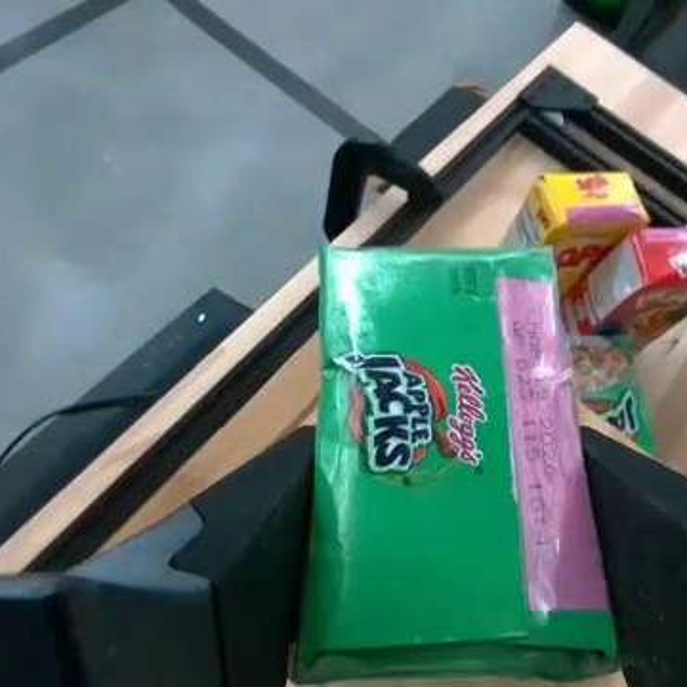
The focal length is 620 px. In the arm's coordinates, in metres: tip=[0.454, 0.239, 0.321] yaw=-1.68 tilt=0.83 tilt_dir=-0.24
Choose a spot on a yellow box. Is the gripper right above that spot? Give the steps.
Yellow box: pixel (579, 216)
Where the gripper would land: (452, 456)
Gap right in the image ≈ 0.141 m
Gap up in the image ≈ 0.230 m
Image right, in the arm's axes = (cos(yaw), sin(yaw)) = (cos(-1.68), sin(-1.68)) = (-0.109, -0.994)
Image up, in the arm's axes = (-sin(yaw), cos(yaw)) = (0.994, -0.109)
Move = gap right × image right + gap up × image up = 0.141 × (-0.109, -0.994) + 0.230 × (0.994, -0.109) = (0.213, -0.165) m
New position = tip + move = (0.454, 0.239) + (0.213, -0.165) = (0.667, 0.074) m
Length of the move = √(0.213² + (-0.165)²) = 0.269 m
Lined up (within 0.02 m)? 0.269 ≥ 0.02, so no
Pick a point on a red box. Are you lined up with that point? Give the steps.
Red box: pixel (668, 268)
Where the gripper would land: (452, 456)
Gap right in the image ≈ 0.199 m
Gap up in the image ≈ 0.197 m
Image right, in the arm's axes = (cos(yaw), sin(yaw)) = (cos(-1.68), sin(-1.68)) = (-0.109, -0.994)
Image up, in the arm's axes = (-sin(yaw), cos(yaw)) = (0.994, -0.109)
Move = gap right × image right + gap up × image up = 0.199 × (-0.109, -0.994) + 0.197 × (0.994, -0.109) = (0.174, -0.219) m
New position = tip + move = (0.454, 0.239) + (0.174, -0.219) = (0.628, 0.020) m
Length of the move = √(0.174² + (-0.219)²) = 0.280 m
Lined up (within 0.02 m)? 0.280 ≥ 0.02, so no
